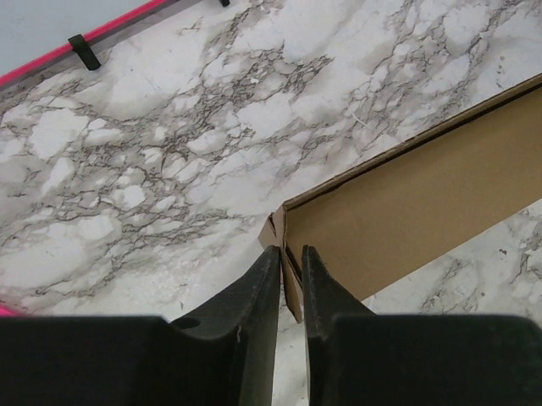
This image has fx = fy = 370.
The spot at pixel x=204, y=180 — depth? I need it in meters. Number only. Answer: 0.378
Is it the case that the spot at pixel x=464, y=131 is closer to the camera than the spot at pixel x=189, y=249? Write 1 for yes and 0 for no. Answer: 1
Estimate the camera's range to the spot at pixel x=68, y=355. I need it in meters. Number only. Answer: 0.034
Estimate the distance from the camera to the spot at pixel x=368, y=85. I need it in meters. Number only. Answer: 0.400
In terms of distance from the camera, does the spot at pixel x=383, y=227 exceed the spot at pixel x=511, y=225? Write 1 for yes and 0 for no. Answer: 0
